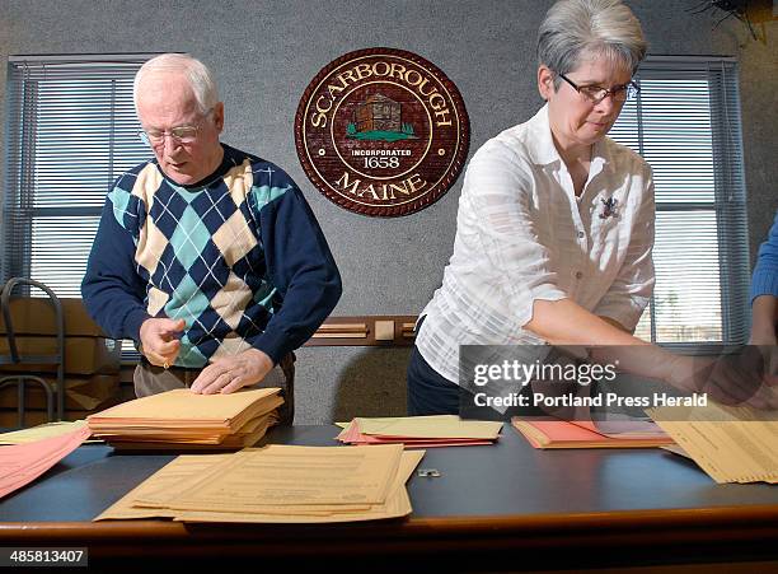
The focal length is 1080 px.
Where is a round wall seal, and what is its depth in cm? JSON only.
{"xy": [382, 133], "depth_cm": 397.3}
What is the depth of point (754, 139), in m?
4.193
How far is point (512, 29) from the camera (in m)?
3.986
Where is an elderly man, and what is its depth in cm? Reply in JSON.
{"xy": [206, 247], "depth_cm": 225.1}
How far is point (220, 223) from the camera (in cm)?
226.6
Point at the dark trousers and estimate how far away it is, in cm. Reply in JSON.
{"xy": [430, 390], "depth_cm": 227.6}
